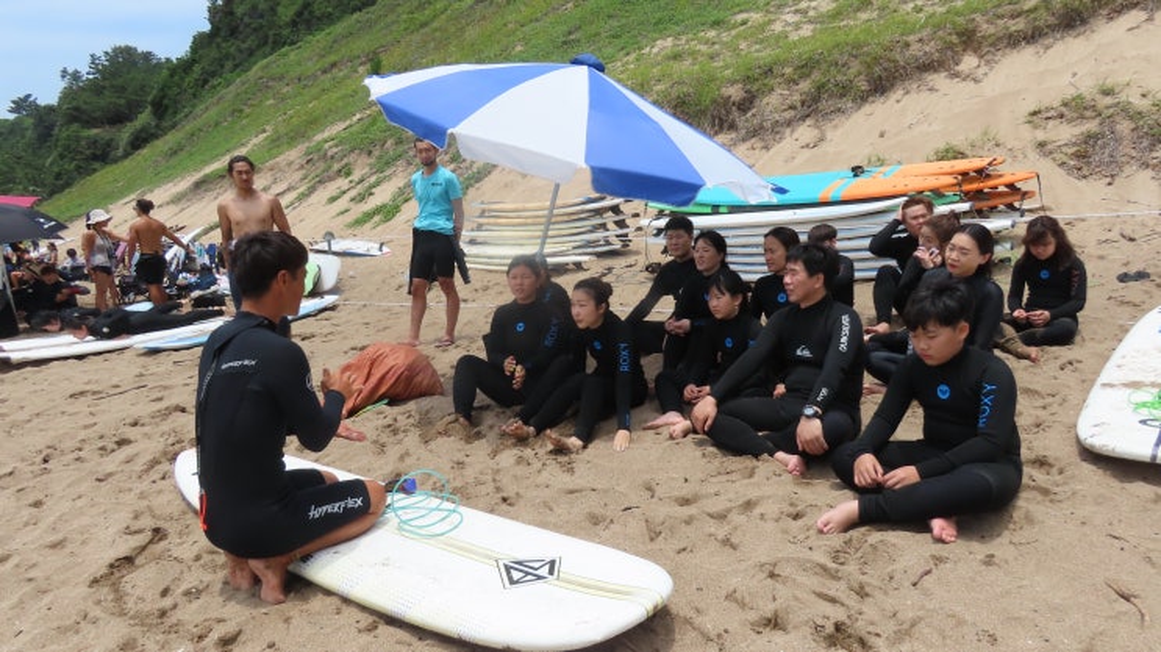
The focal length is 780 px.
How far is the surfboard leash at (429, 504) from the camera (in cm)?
329.4
